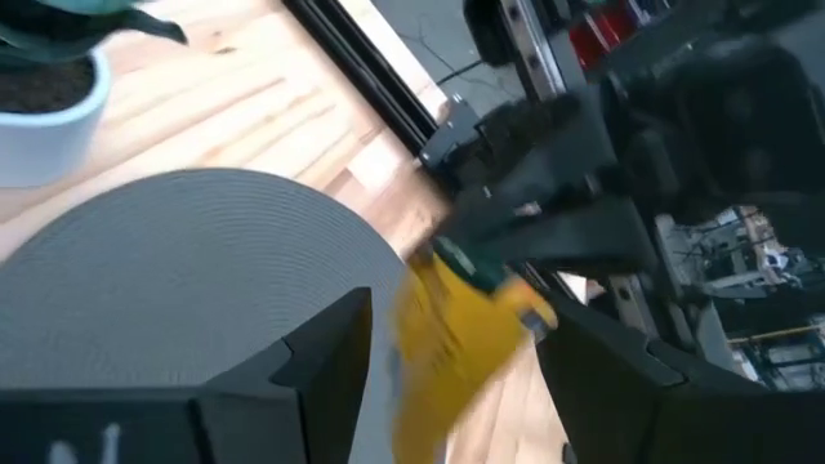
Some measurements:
Image-frame direction for moving the white pot at column 47, row 137 into line with the gripper: left or right?
Answer:
Right
Is 4.2 cm forward too short, in the sense that the gripper's fingertips would stop short of the plant at column 53, row 30? Reply YES or NO.
Answer:
YES
Relative to the gripper, is the plant at column 53, row 30 positioned on the left or the right in this image?
Answer:
Left
